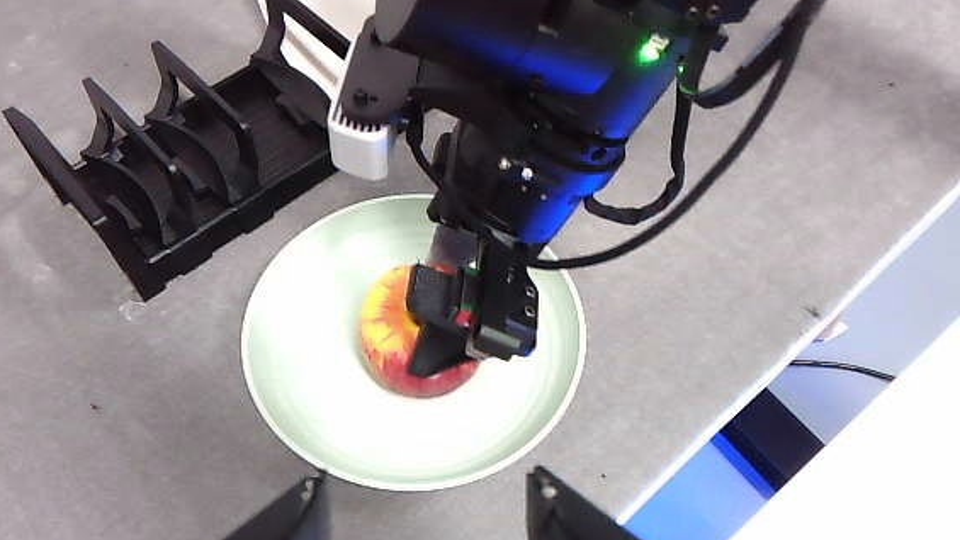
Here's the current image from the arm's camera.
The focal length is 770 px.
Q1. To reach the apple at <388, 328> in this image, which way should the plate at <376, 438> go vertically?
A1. up

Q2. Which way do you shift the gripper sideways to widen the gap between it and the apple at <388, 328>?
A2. right

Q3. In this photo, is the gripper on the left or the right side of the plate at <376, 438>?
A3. right

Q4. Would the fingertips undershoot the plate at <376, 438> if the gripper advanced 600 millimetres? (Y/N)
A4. N

